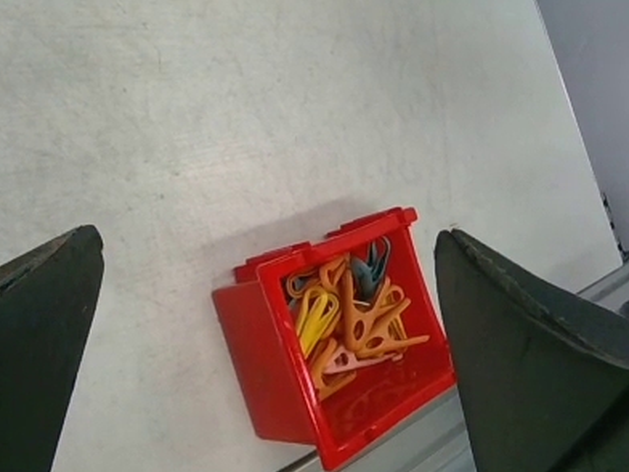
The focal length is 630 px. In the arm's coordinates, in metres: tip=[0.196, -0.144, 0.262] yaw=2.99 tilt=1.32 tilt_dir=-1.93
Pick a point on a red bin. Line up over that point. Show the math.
Red bin: pixel (339, 424)
Where the gripper would land: (1, 328)
Gap right in the image ≈ 0.188 m
Gap up in the image ≈ -0.047 m
Image right, in the arm's axes = (cos(yaw), sin(yaw)) = (cos(2.99), sin(2.99)) = (-0.989, 0.151)
Image up, in the arm's axes = (-sin(yaw), cos(yaw)) = (-0.151, -0.989)
Move = gap right · image right + gap up · image up = 0.188 · (-0.989, 0.151) + (-0.047) · (-0.151, -0.989) = (-0.179, 0.075) m
New position = tip + move = (0.196, -0.144) + (-0.179, 0.075) = (0.017, -0.069) m
Length of the move = √((-0.179)² + 0.075²) = 0.194 m
Lined up before moving (within 0.02 m)? 0.194 ≥ 0.02, so no
